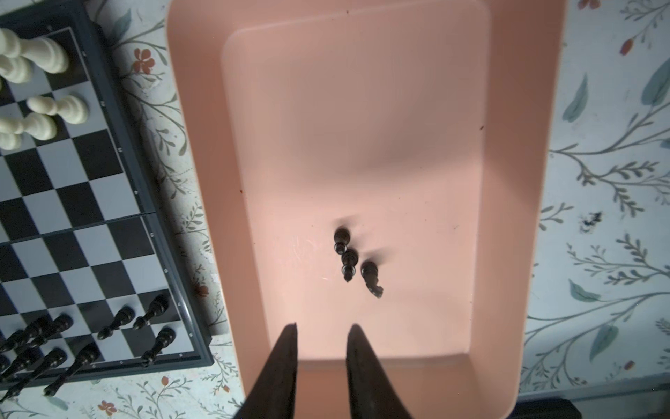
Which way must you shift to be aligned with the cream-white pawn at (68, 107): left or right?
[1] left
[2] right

[1] left

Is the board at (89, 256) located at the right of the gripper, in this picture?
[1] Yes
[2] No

[2] No

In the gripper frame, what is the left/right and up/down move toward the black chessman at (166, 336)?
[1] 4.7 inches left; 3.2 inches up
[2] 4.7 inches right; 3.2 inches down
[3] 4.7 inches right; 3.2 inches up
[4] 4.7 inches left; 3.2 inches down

[4] 4.7 inches left; 3.2 inches down

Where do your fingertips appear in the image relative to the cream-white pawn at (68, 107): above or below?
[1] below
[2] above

[1] below

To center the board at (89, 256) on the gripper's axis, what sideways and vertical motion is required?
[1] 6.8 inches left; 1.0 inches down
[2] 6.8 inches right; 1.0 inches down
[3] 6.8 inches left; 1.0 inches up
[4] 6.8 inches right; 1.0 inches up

[1] 6.8 inches left; 1.0 inches down

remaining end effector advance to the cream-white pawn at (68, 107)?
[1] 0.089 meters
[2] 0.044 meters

[1] 0.089 meters

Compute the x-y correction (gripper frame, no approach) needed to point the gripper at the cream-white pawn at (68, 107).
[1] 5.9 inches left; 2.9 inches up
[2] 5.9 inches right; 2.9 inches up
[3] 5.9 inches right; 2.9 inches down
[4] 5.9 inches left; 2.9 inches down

[1] 5.9 inches left; 2.9 inches up

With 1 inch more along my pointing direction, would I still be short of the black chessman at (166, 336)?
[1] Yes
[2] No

[1] Yes

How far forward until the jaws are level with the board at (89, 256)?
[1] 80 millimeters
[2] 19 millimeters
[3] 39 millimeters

[1] 80 millimeters

